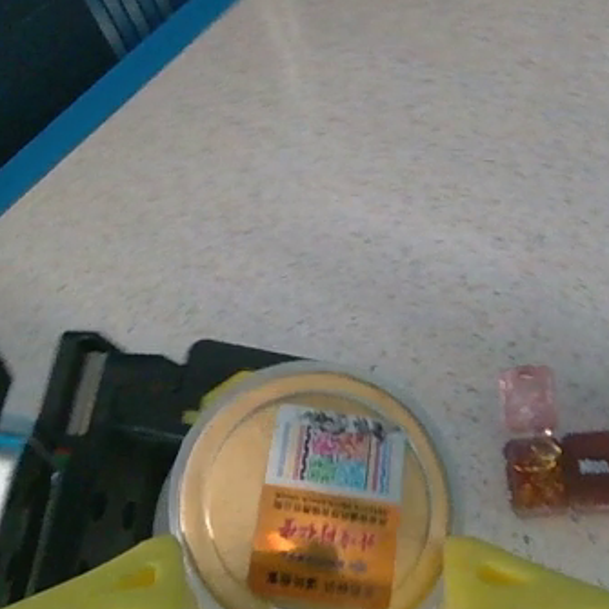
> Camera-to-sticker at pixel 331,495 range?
around 3.5 inches
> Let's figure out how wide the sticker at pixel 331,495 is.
around 0.7 inches
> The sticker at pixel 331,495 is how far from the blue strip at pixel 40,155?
around 27.3 inches
